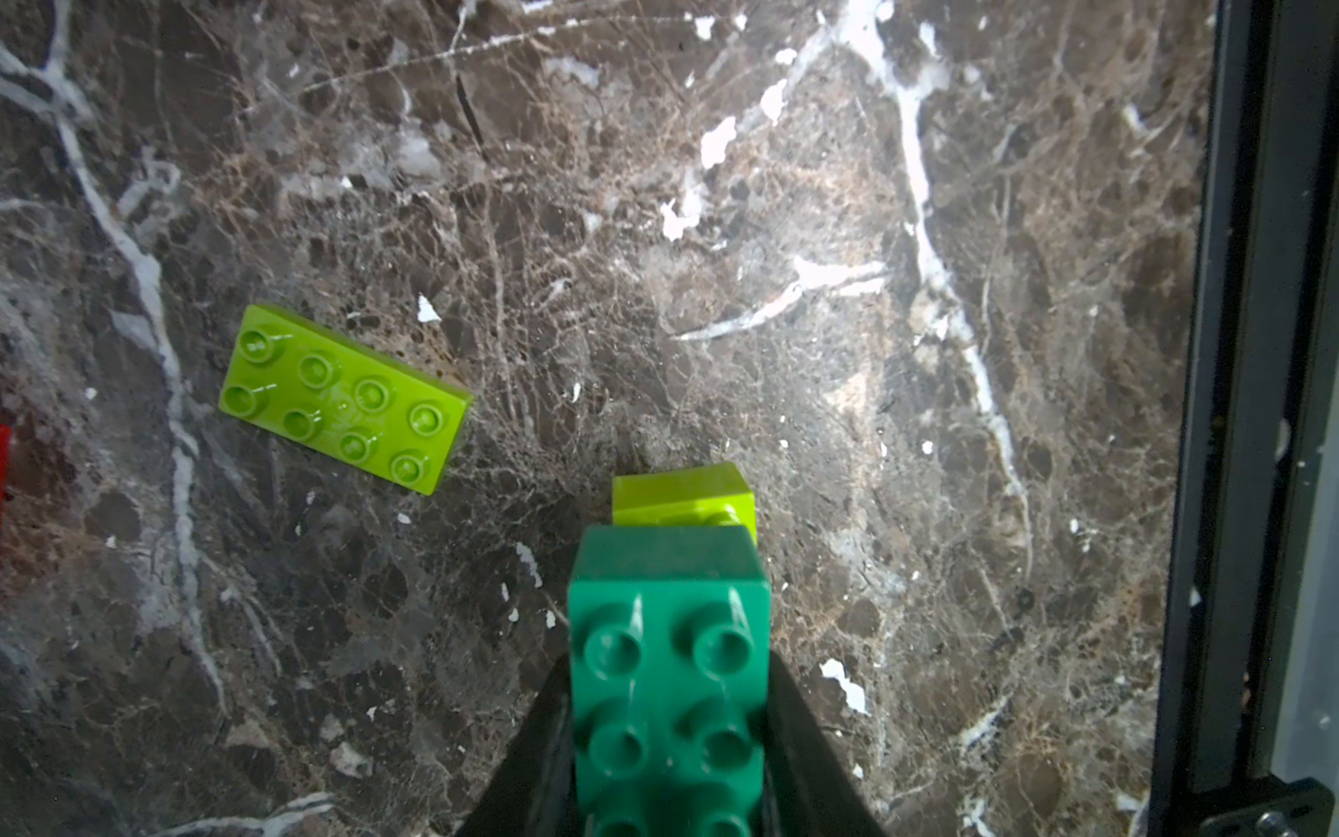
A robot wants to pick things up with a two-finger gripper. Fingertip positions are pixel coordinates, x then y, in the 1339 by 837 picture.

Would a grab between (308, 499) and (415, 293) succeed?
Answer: Yes

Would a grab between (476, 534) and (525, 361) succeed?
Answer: No

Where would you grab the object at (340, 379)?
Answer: [[328, 480], [386, 315]]

